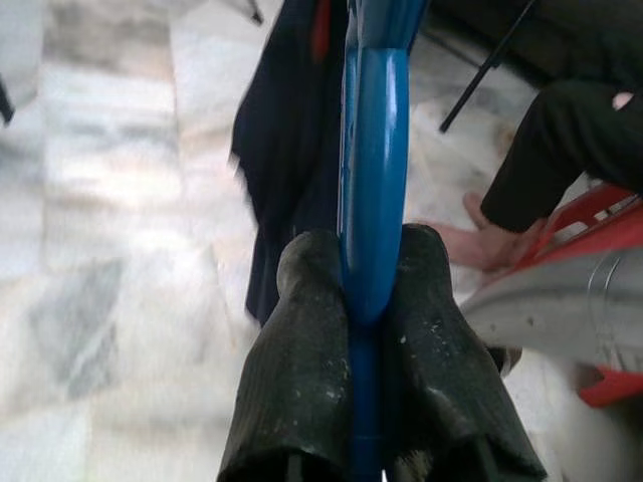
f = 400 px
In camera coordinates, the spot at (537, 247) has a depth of ninety-four centimetres.
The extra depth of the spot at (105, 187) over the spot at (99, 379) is eighteen centimetres.
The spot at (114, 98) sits ninety-eight centimetres from the camera.
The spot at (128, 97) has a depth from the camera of ninety-nine centimetres.
